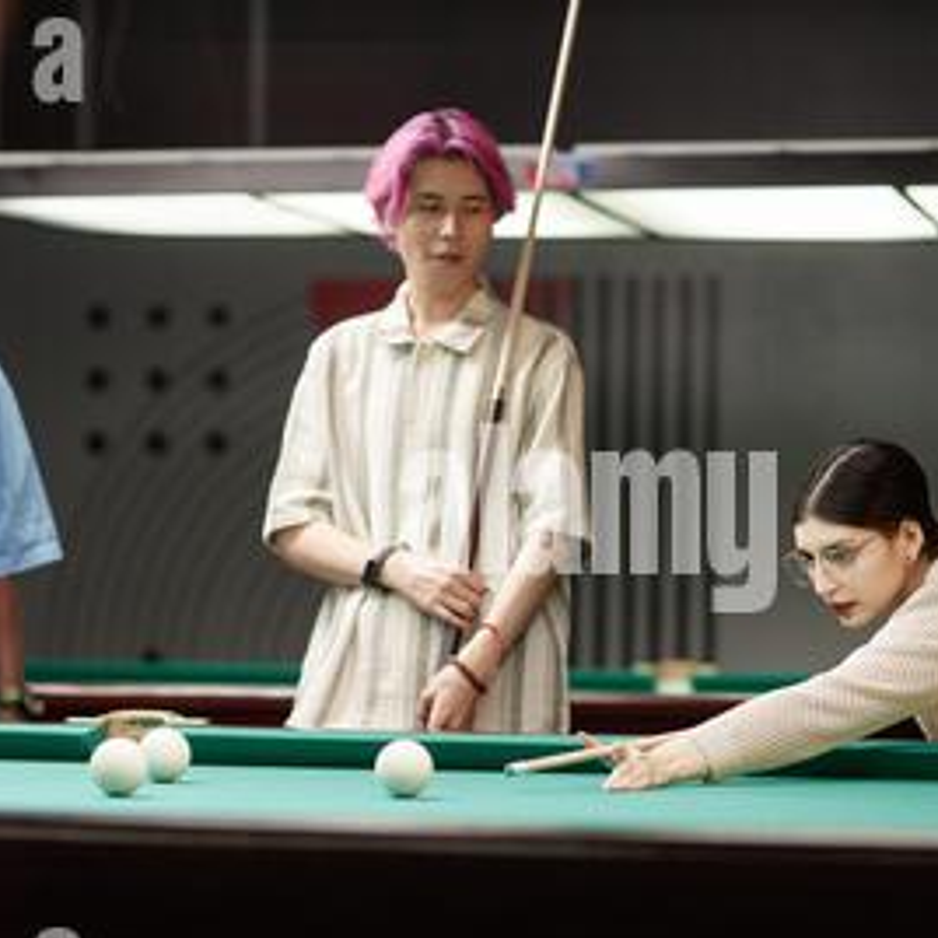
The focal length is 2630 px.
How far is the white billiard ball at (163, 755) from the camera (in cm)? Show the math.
Endpoints: (165, 726), (165, 783)
Real size ≈ 6.6 cm
Apparent size = 783 − 726 = 57 px
Depth = focal length × real size / apparent size = 2630 × 6.6 / 57 = 304.5 cm
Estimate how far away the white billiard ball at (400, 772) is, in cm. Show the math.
Endpoints: (373, 768), (435, 768)
Real size ≈ 6.7 cm
Apparent size = 435 − 373 = 62 px
Depth = focal length × real size / apparent size = 2630 × 6.7 / 62 = 284.2 cm
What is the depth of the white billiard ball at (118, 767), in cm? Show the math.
Endpoints: (118, 737), (118, 798)
Real size ≈ 6.6 cm
Apparent size = 798 − 737 = 61 px
Depth = focal length × real size / apparent size = 2630 × 6.6 / 61 = 284.6 cm
